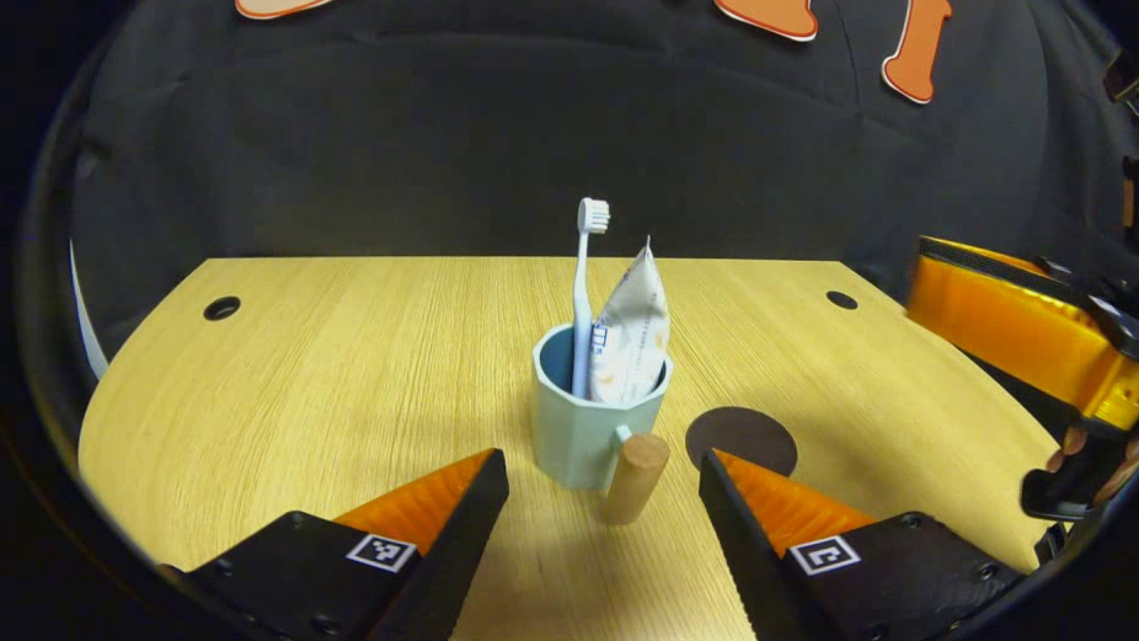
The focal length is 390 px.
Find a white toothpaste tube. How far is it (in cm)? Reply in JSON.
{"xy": [632, 330], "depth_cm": 20.8}
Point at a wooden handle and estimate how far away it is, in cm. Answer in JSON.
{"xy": [635, 475], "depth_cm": 16.2}
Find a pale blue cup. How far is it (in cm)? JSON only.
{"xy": [577, 428], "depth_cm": 19.7}
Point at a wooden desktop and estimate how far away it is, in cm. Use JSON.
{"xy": [313, 385], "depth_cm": 26.1}
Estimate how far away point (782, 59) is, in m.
0.41
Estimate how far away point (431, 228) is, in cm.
47.1
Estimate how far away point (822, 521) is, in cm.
8.1
